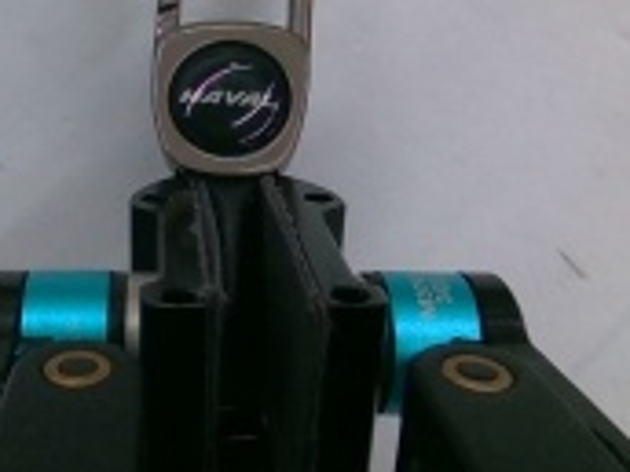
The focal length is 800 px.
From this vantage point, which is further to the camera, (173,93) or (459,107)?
(459,107)

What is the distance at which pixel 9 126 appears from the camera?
122 mm

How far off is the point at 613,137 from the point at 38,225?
0.093 meters

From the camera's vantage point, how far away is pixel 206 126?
0.087m

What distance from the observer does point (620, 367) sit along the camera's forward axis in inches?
5.39

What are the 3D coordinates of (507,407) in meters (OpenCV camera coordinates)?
(0.016, 0.015, 0.073)

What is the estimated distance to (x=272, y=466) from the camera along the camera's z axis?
0.086 meters

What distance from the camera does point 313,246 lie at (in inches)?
3.36

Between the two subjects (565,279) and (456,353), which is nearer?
(456,353)

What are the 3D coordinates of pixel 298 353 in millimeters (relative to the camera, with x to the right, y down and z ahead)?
(-2, 12, 81)

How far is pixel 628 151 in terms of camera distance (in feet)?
0.450

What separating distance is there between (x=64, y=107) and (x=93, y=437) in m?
0.075

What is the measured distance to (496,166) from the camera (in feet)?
0.440

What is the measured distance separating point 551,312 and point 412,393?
64mm

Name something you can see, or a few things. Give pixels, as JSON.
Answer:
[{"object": "key ring", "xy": [232, 42]}]

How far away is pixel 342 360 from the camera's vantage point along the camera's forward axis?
77 mm

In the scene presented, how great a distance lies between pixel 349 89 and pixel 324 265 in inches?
2.15

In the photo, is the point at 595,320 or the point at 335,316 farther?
the point at 595,320
